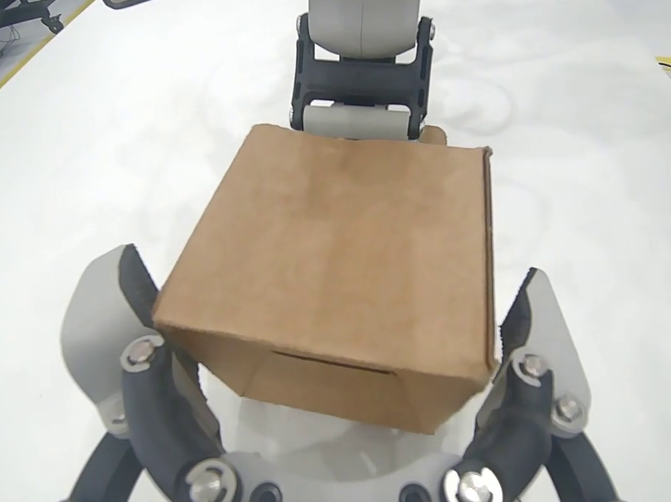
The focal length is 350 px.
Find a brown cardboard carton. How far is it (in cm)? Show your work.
Position in the image: (345, 213)
Endpoints: (193, 233), (493, 294)
Apparent size = sqrt((493 - 193)**2 + (294 - 233)**2) = 306 px
Physical size ~ 8.4 cm
Depth = focal length * physical size / apparent size = 350 * 8.4 / 306 = 9.6 cm
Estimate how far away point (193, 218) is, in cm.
20.8
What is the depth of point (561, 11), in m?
0.338
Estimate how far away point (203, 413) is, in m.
0.081
